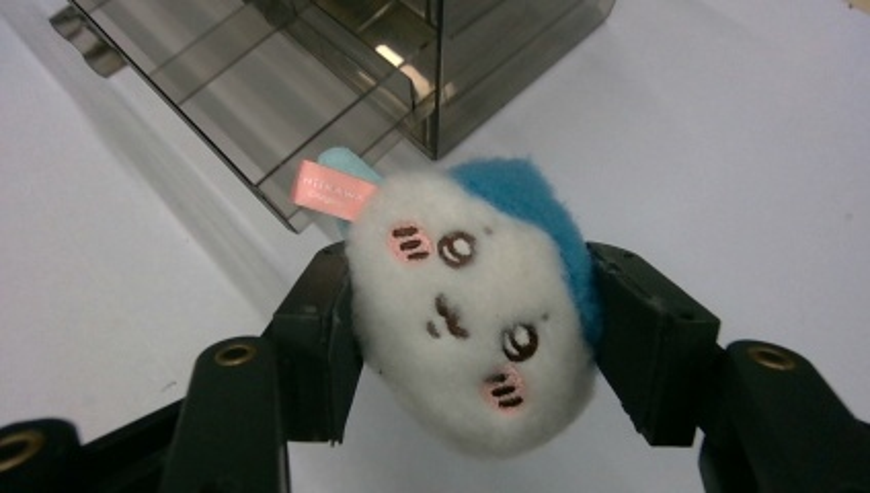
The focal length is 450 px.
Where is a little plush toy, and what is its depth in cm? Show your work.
Location: (479, 323)
Edge pixels: (454, 169), (497, 455)
Apparent span = √((497 − 454)² + (455 − 169)²) = 289 px
Real span ≈ 5.6 cm
Distance = focal length × real span ÷ apparent span = 450 × 5.6 ÷ 289 = 8.7 cm
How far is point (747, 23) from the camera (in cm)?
24.0
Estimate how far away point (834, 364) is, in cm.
17.3
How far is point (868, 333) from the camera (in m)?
0.178
